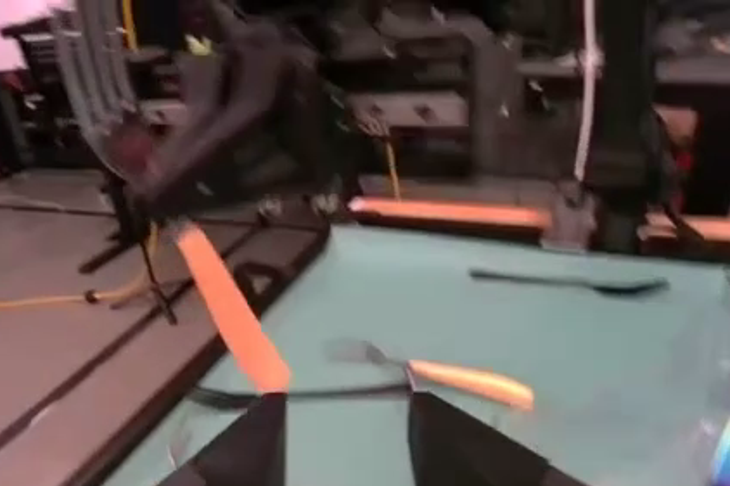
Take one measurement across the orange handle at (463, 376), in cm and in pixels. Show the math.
Physical span ≈ 11.2 cm
Endpoints: (412, 360), (533, 399)
Apparent span = √((533 - 412)² + (399 - 360)²) = 127 px
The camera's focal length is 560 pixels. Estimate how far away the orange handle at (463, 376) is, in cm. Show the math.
Distance from the camera = focal length · physical span / apparent span = 560 · 11.2 / 127 = 49.4 cm
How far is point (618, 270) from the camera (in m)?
0.642
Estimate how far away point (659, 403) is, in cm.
45.8
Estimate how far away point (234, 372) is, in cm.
56.4
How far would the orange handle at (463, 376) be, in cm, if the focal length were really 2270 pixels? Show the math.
Distance from the camera = focal length · physical span / apparent span = 2270 · 11.2 / 127 = 200.2 cm
